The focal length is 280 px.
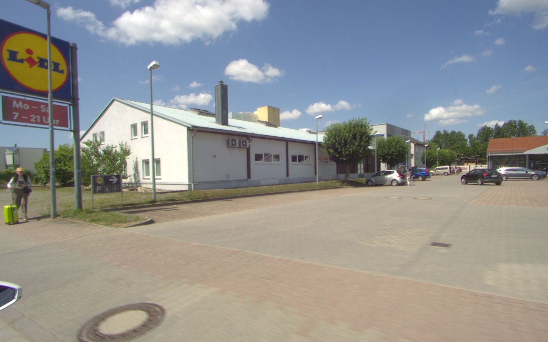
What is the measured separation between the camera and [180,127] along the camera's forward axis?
60.1 ft

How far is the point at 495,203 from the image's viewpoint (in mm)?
11038

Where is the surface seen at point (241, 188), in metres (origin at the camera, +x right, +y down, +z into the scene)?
(-2.11, 1.13, 18.60)

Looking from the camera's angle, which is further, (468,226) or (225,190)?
(225,190)

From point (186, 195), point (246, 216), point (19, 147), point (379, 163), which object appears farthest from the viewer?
point (19, 147)

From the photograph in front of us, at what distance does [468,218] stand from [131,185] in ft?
72.6

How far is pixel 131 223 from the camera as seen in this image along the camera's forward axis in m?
7.88

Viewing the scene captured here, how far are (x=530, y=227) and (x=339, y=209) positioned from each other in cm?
534

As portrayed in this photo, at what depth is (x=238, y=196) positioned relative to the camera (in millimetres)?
16705

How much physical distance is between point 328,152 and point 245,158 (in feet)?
33.1

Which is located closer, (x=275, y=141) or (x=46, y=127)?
(x=46, y=127)

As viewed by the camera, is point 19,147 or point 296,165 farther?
point 19,147

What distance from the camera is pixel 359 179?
34755 mm

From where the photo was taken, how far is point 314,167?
29603 mm

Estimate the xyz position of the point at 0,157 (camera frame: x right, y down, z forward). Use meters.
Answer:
(-63.71, -2.99, 66.60)

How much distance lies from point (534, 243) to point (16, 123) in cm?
1327

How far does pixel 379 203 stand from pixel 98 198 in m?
13.4

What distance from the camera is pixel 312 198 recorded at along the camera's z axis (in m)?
15.6

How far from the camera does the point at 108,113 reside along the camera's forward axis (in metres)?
25.2

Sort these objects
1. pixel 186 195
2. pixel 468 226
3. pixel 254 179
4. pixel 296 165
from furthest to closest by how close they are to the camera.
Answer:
pixel 296 165 → pixel 254 179 → pixel 186 195 → pixel 468 226

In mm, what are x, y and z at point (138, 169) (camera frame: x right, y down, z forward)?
(-10463, -73, 21931)

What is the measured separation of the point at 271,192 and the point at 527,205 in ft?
42.6

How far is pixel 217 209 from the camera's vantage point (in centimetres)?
1135
